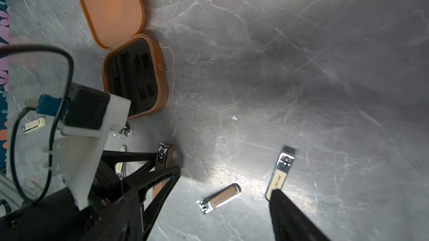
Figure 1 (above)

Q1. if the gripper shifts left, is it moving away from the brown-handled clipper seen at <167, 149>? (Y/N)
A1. N

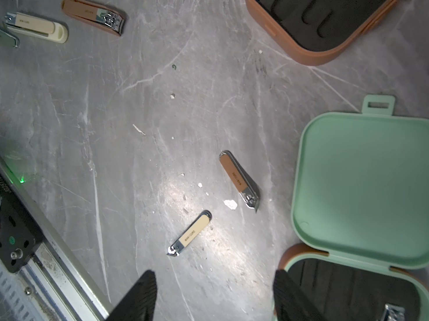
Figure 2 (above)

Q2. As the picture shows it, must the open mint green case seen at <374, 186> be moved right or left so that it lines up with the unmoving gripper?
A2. Left

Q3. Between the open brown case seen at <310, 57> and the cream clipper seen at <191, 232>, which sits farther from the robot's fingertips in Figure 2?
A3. The open brown case

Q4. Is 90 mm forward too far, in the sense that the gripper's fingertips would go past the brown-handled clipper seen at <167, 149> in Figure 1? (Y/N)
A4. N

